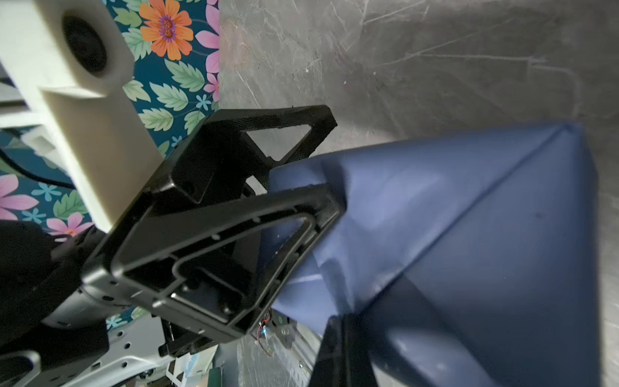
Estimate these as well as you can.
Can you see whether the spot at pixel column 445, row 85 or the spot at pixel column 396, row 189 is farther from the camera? The spot at pixel column 445, row 85.
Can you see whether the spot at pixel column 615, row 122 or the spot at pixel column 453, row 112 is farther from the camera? The spot at pixel column 453, row 112.
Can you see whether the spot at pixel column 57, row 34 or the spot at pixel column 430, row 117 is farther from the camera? The spot at pixel column 430, row 117.
